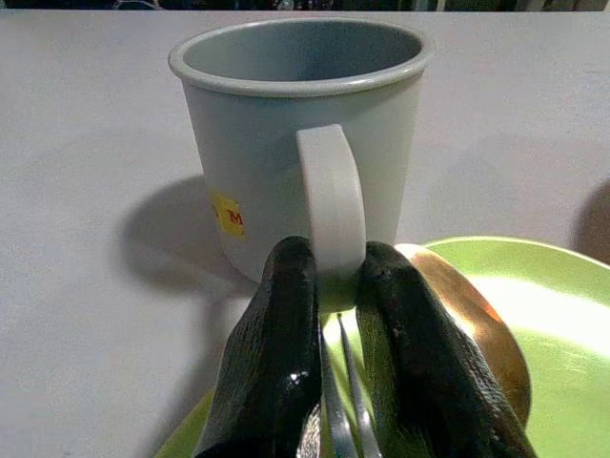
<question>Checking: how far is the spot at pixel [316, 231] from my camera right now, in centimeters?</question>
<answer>8.3</answer>
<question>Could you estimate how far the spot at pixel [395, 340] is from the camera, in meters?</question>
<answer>0.064</answer>
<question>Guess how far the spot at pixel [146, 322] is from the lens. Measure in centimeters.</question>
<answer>13.5</answer>
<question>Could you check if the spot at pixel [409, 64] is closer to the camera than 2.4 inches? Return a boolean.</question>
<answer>false</answer>
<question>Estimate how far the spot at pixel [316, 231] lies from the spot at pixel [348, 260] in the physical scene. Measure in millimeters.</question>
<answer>10</answer>
